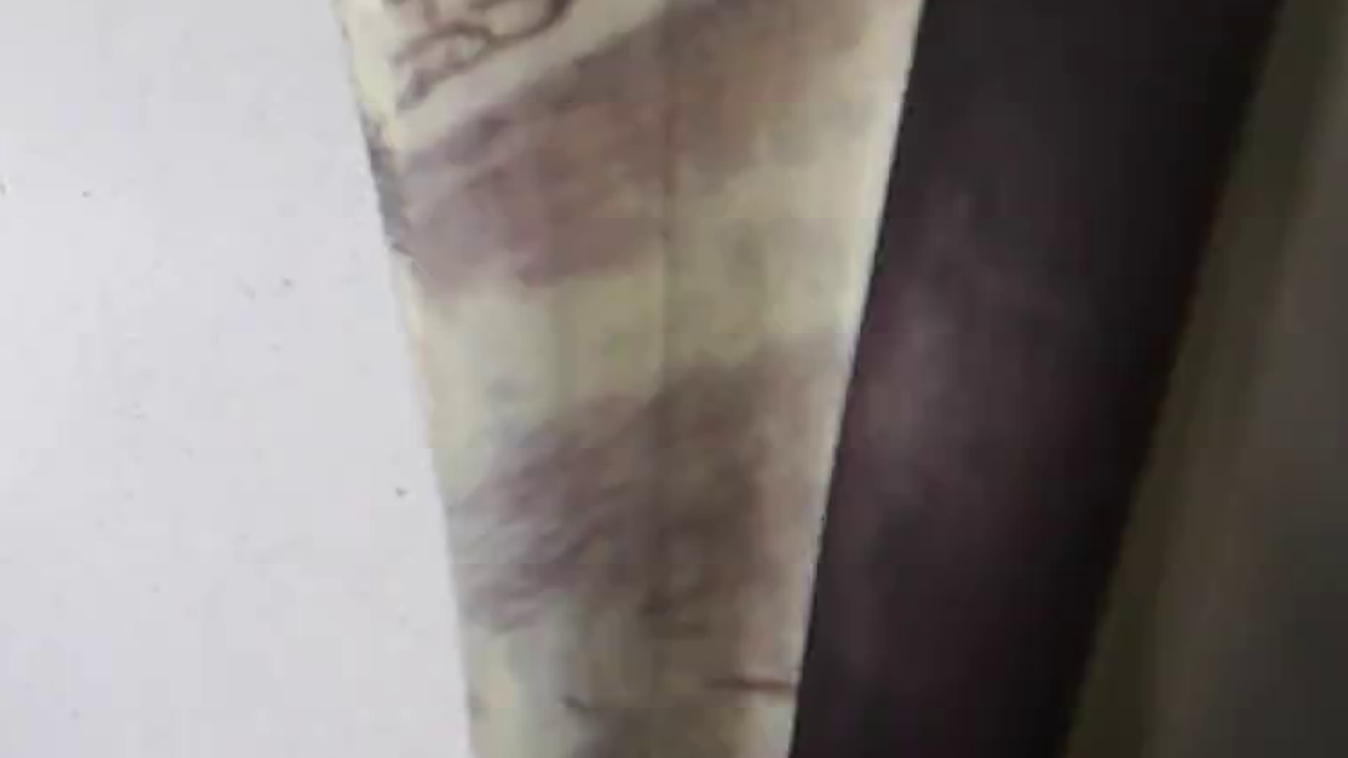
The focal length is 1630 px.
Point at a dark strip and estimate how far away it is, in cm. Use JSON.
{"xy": [1077, 98], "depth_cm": 8.8}
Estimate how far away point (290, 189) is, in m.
0.195
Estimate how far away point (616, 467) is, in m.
0.116
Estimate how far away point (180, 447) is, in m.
0.233
